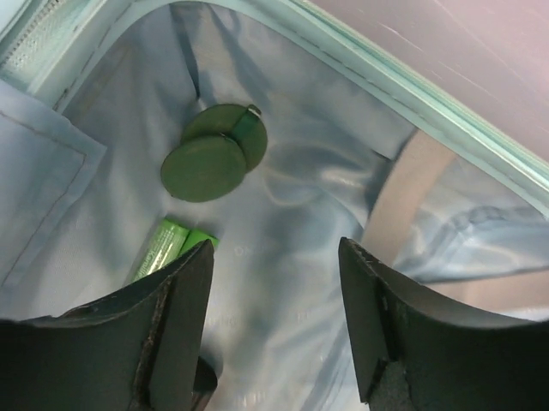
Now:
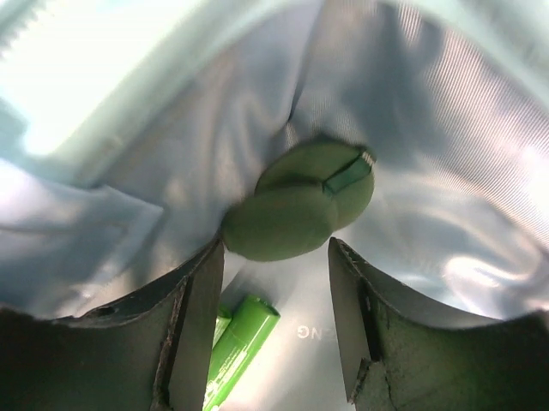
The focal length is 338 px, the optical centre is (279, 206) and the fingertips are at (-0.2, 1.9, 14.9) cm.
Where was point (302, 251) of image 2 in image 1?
[227, 190]
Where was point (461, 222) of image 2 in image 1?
[323, 143]
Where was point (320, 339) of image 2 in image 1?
[251, 254]
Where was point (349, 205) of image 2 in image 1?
[252, 149]
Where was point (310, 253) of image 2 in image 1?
[234, 191]
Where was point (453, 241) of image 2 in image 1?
[322, 158]
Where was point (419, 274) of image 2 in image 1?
[304, 186]
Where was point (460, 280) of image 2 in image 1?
[330, 184]
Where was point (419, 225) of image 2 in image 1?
[300, 153]
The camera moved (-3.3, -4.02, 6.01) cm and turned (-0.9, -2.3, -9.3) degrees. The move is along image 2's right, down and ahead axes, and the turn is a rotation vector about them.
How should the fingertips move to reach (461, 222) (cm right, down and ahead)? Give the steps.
In image 1: (323, 143)
Lens distortion: small
Without the rotation = (323, 143) rotated by (0.9, 2.3, 9.3) degrees = (347, 146)
Parallax in x = 347 - 461 = -114 px
Pixels from centre = 347 - 279 = 68 px
Depth = (focal length * move right - pixels from centre * move ahead) / parallax = (338 * (-3.3) - 68 * 6.01) / (-114) = (-1115.4 - 408.68) / (-114) = -1524.08 / (-114) = 13.4 cm
Right of the camera = (x - centre x) * depth / focal length = (461 - 279) * 13.4 / 338 = 7.2 cm
Down from the camera = (y - centre y) * depth / focal length = (222 - 206) * 13.4 / 338 = 0.6 cm
From the fingertips = (right, down, depth) - fingertips = (7.2, 0.6, 13.4) - (-0.2, 1.9, 14.9) = (7.4, -1.3, -1.5) cm
If I closed now, would that point be between the fingertips? no
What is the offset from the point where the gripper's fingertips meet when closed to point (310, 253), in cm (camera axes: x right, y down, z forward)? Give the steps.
In image 1: (234, 191)
Lens distortion: small
Without the rotation = (234, 191) rotated by (0.9, 2.3, 9.3) degrees = (251, 180)
Parallax in y = 180 - 253 = -73 px
Pixels from centre = 180 - 206 = -26 px
Depth = (focal length * move down - pixels from centre * move ahead) / parallax = (338 * (-4.02) - (-26) * 6.01) / (-73) = (-1358.76 - (-156.26)) / (-73) = -1202.5 / (-73) = 16.5 cm
Right of the camera = (x - centre x) * depth / focal length = (310 - 279) * 16.5 / 338 = 1.5 cm
Down from the camera = (y - centre y) * depth / focal length = (253 - 206) * 16.5 / 338 = 2.3 cm
From the fingertips = (right, down, depth) - fingertips = (1.5, 2.3, 16.5) - (-0.2, 1.9, 14.9) = (1.7, 0.4, 1.6) cm
If I closed now, would that point be between the fingertips? maybe
